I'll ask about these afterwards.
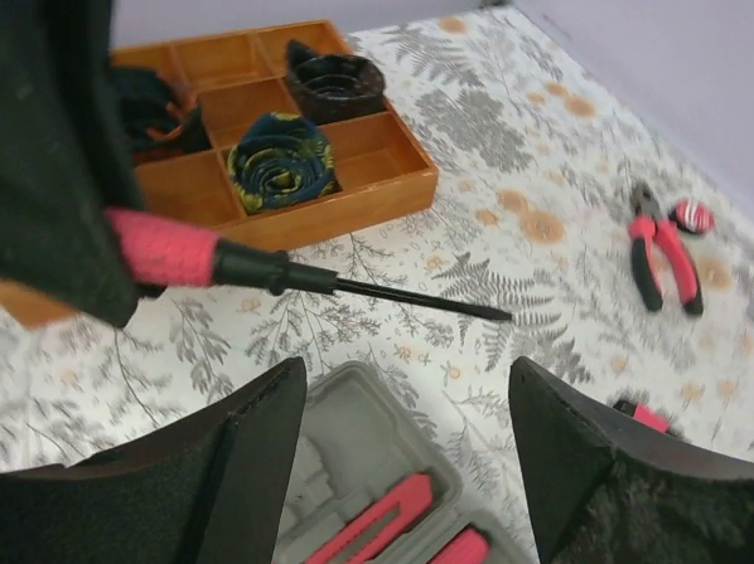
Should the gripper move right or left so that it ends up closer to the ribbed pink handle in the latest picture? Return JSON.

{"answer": "left"}

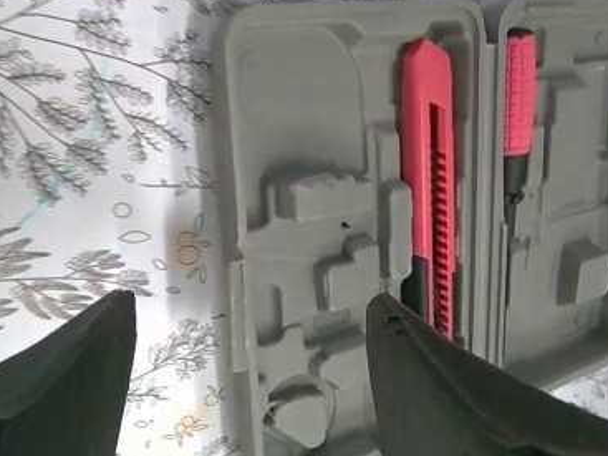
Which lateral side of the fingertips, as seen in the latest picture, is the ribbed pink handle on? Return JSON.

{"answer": "right"}

